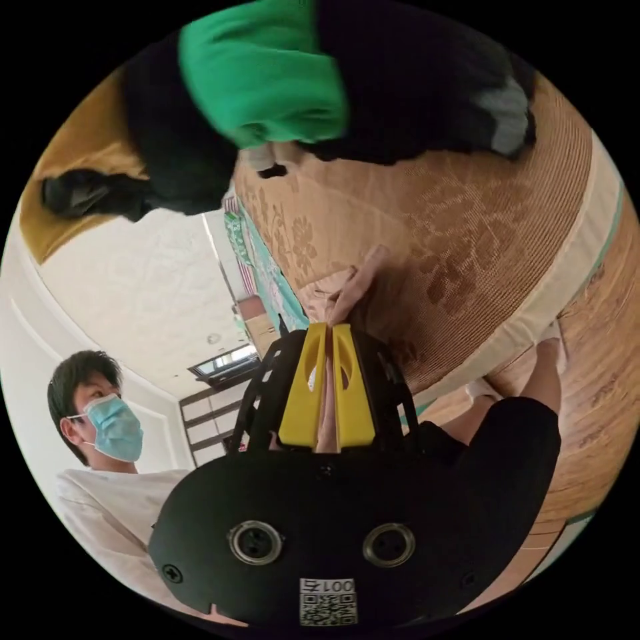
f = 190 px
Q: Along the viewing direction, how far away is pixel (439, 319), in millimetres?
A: ~187 mm
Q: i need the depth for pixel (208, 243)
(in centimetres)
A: ~175.3 cm
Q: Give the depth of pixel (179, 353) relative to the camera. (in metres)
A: ~2.649 m
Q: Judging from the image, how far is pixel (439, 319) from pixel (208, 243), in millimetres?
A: ~2293 mm
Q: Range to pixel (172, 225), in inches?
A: ~53.4 in
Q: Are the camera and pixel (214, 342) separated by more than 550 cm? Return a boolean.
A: False
